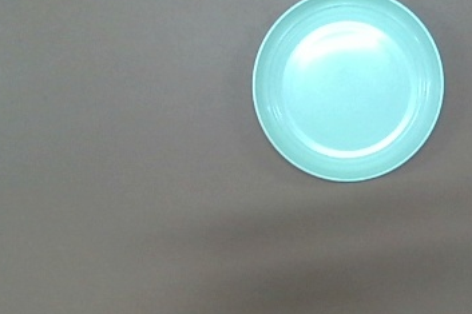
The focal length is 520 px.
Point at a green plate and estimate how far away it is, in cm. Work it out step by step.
Pixel: (349, 68)
Edges: (253, 84), (443, 84)
Size in pixels = 443 - 253 = 190 px
Actual size ≈ 19.6 cm
Distance from the camera = focal length × actual size / size in pixels = 520 × 19.6 / 190 = 53.6 cm
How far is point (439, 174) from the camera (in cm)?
57.4
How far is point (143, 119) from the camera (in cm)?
56.8
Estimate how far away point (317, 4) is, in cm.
53.0
